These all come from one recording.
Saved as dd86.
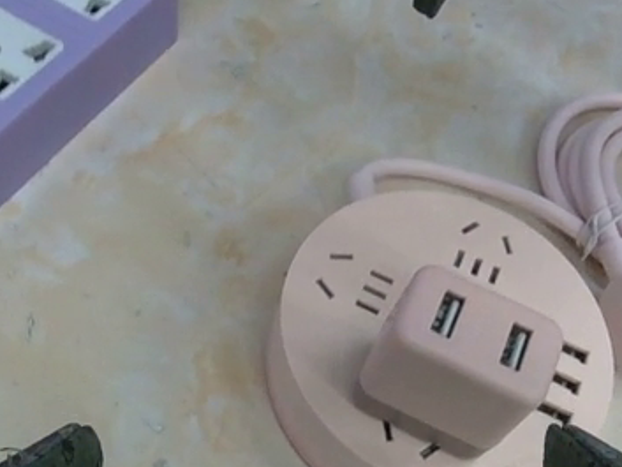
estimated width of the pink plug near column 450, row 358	4.1 centimeters
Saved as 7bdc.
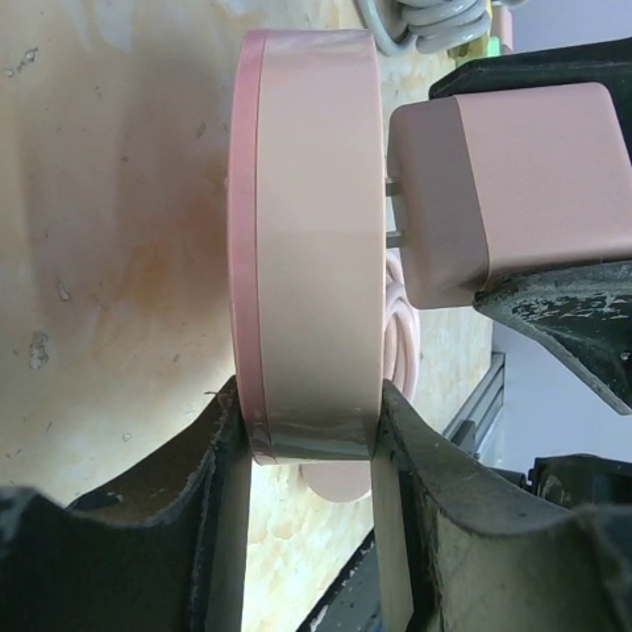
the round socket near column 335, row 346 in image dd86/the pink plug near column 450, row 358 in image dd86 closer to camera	the pink plug
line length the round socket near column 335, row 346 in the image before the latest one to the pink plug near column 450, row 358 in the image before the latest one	5.4 centimeters
